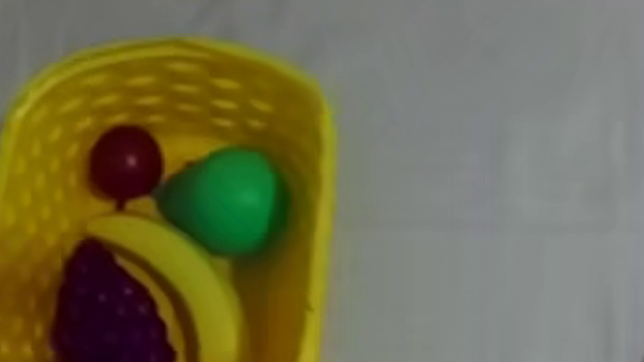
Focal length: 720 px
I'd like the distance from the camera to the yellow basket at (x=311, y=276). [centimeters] 37.7 cm.
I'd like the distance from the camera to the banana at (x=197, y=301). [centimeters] 41.2 cm.
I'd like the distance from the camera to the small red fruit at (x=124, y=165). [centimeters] 43.9 cm.
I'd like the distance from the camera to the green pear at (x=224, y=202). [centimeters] 41.3 cm.
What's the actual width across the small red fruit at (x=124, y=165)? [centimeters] 4.9 cm.
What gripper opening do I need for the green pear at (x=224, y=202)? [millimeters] 66 mm.
